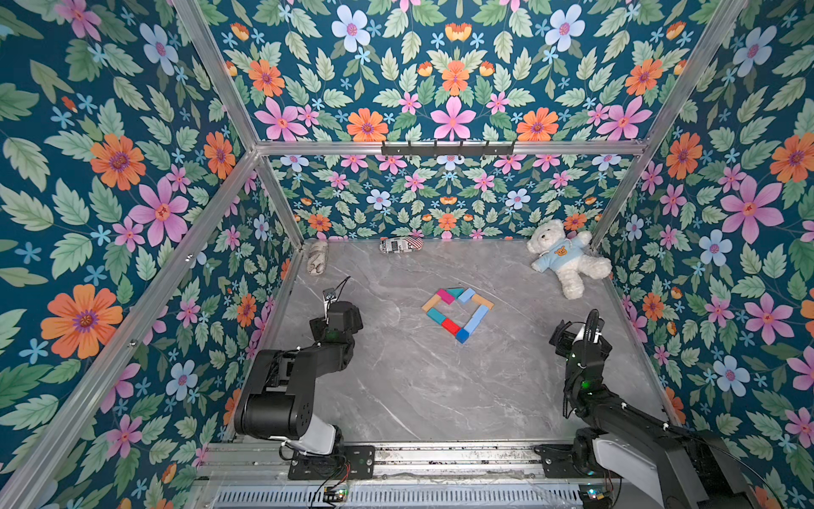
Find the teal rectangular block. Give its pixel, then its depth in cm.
(434, 313), 101.7 cm
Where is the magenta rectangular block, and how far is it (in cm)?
(446, 297), 105.0 cm
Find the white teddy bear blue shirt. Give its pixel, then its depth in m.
(560, 252), 1.071 m
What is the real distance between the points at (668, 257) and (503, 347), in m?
0.541
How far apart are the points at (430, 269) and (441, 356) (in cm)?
34.0
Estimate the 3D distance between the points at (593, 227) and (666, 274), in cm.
36.5
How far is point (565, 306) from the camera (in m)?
1.036
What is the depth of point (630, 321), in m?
1.055
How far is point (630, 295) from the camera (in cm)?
106.5
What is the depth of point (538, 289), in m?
1.083
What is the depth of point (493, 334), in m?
0.973
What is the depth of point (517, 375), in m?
0.891
